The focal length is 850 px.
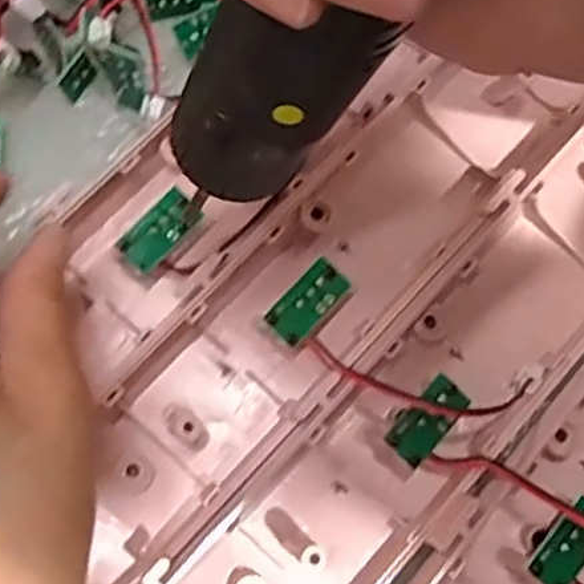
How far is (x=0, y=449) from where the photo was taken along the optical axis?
0.625 feet

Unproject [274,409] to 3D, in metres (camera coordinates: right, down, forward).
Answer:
(-0.006, 0.039, 0.285)

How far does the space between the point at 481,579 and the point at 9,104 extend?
0.763 feet

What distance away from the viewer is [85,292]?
29.0 cm

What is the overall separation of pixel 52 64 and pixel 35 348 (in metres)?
0.140

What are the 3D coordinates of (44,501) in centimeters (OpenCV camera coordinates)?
(-5.7, 4.8, 19.2)

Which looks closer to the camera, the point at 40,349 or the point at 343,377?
the point at 40,349

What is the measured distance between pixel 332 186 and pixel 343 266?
0.028 meters

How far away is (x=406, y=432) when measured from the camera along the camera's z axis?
0.882 feet

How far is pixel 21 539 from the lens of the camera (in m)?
0.186

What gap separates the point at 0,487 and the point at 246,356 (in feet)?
0.377

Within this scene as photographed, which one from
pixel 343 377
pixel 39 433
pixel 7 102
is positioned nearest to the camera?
pixel 39 433

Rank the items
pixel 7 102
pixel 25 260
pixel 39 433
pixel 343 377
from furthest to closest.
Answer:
pixel 7 102 → pixel 343 377 → pixel 25 260 → pixel 39 433

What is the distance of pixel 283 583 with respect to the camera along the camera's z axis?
0.272m

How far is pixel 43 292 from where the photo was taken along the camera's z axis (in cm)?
23.0

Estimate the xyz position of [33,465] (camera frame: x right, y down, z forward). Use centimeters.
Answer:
(-5.9, 4.0, 19.3)

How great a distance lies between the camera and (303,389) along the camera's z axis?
11.31 inches

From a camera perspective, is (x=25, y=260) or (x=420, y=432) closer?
(x=25, y=260)

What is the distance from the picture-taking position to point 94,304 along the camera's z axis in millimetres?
289

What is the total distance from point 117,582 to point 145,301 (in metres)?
0.092

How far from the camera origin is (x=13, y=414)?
197 mm

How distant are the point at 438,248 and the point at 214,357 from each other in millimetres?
85

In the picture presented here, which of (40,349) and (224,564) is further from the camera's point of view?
(224,564)
